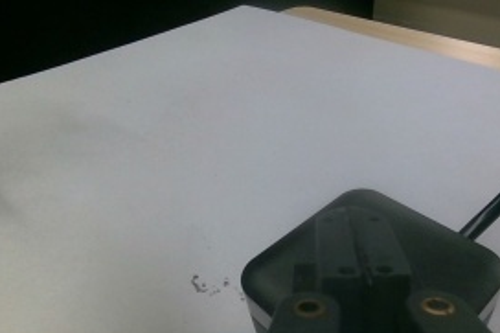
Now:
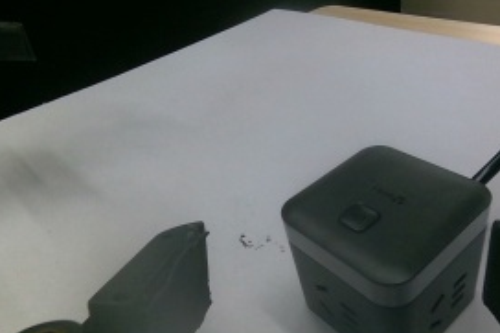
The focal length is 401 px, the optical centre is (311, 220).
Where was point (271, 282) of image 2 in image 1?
out of view
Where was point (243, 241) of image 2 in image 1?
[196, 284]
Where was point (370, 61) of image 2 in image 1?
[345, 72]
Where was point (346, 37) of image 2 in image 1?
[320, 43]
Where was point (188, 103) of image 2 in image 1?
[140, 106]
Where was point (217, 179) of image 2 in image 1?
[168, 201]
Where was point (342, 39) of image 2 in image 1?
[316, 45]
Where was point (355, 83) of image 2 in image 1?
[329, 96]
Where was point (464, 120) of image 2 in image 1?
[448, 147]
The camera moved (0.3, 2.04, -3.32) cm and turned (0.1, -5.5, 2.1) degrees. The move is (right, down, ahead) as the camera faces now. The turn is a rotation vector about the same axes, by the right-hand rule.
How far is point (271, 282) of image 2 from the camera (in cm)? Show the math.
Match in image 1: out of view, so can't triangulate
Estimated depth ≈ 20.0 cm
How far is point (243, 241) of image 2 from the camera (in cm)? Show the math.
Match in image 1: (196, 284)
Lens distortion: small
Without the rotation = (196, 284) rotated by (-0.1, 5.5, -2.1) degrees = (239, 287)
Disparity in y = 287 - 241 = 46 px
Pixels from centre = 287 - 220 = 67 px
Depth = (focal length · move down - pixels from centre · move ahead) / disparity = (401 · 2.04 - 67 · (-3.32)) / 46 = (818.04 - (-222.44)) / 46 = 1040.48 / 46 = 22.6 cm
